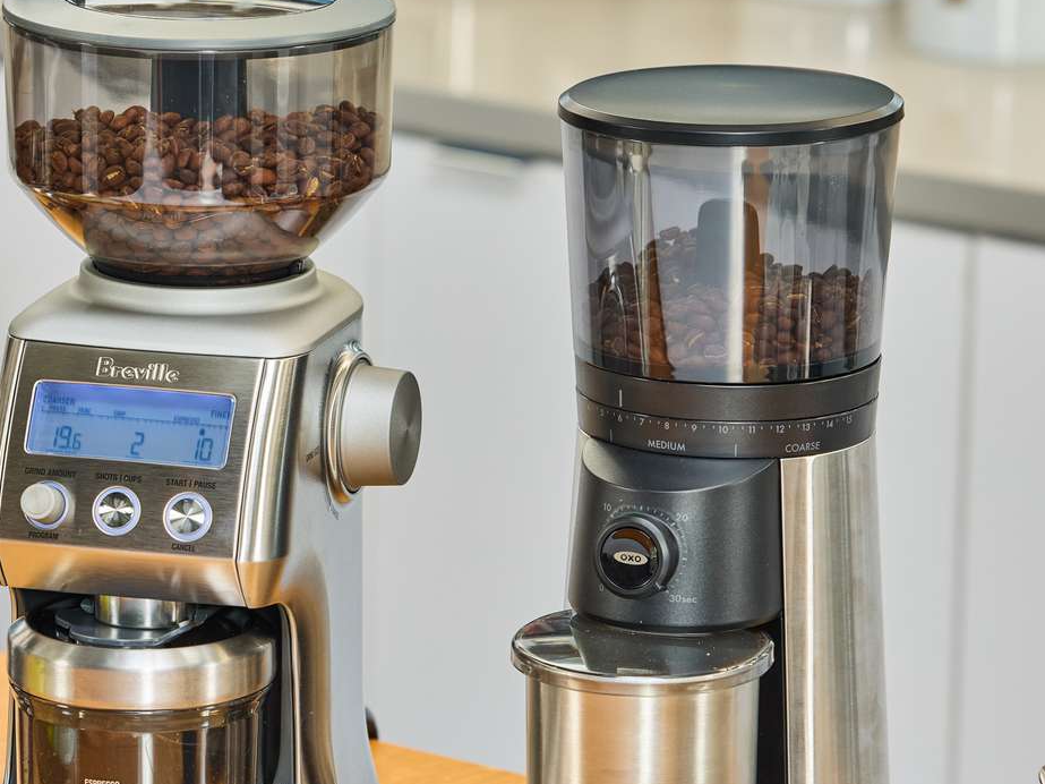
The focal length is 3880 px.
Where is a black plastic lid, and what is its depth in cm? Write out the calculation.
Location: (731, 107)
Edge pixels: (558, 107), (901, 107)
Apparent size = 901 - 558 = 343 px
True size ~ 15.3 cm
Distance = focal length * true size / apparent size = 3880 * 15.3 / 343 = 173.1 cm
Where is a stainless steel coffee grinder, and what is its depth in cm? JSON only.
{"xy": [718, 502], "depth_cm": 172.5}
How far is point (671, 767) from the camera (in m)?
1.70
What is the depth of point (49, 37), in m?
1.72
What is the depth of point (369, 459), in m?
1.73
